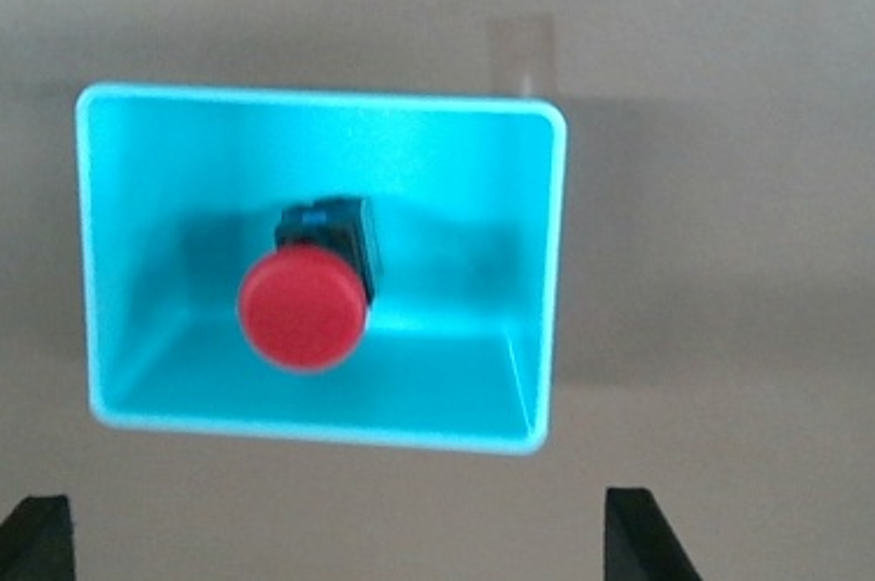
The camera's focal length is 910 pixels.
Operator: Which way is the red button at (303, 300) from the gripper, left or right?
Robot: In this image, the red button at (303, 300) sits on the gripper's left.
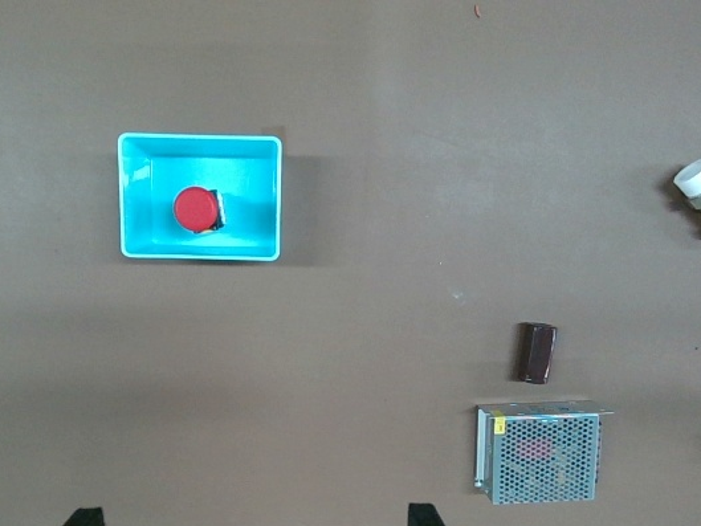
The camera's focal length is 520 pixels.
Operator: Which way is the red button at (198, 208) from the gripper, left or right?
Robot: In this image, the red button at (198, 208) sits on the gripper's left.
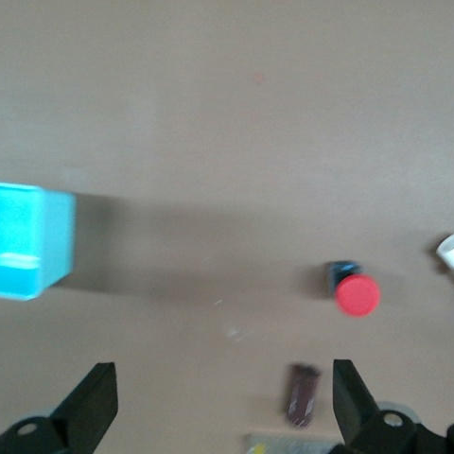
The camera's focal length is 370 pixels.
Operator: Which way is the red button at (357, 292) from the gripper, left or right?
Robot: In this image, the red button at (357, 292) sits on the gripper's right.
